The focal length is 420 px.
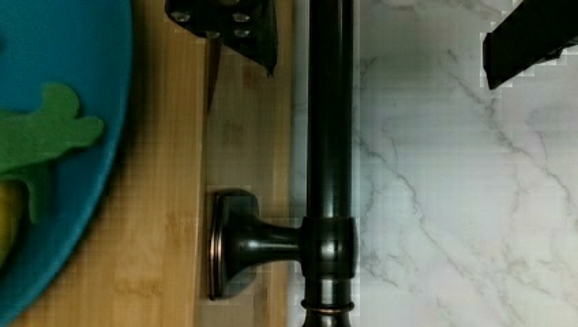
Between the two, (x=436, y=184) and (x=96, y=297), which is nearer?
(x=96, y=297)

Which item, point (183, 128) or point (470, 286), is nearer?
point (183, 128)

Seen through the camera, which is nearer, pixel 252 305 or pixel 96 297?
pixel 96 297

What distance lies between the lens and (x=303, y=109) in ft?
0.961

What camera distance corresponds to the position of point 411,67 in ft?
0.913

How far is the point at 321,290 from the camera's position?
190 mm

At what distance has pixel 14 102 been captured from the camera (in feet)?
0.614

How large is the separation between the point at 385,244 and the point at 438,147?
0.071 m

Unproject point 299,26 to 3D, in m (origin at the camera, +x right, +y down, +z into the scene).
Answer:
(0.003, -0.093, 0.296)

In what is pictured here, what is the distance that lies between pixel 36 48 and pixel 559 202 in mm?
287

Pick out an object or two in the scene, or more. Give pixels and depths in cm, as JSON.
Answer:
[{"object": "long black metal bar handle", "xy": [330, 136], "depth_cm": 19.8}]

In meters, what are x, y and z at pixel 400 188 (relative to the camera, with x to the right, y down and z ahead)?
(0.068, 0.019, 0.274)

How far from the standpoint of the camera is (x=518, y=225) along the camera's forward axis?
25.3 centimetres

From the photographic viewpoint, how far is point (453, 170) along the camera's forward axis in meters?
0.266

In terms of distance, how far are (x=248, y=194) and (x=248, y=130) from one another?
0.036 metres

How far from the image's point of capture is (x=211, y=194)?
189mm

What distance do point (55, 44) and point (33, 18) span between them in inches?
0.73

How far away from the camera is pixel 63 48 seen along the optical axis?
0.183m
